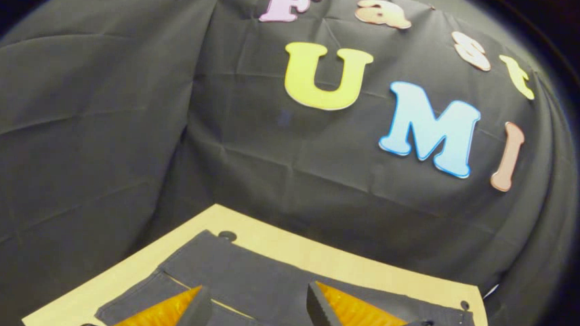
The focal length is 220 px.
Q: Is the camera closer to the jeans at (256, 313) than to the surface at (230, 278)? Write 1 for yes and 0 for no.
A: 1
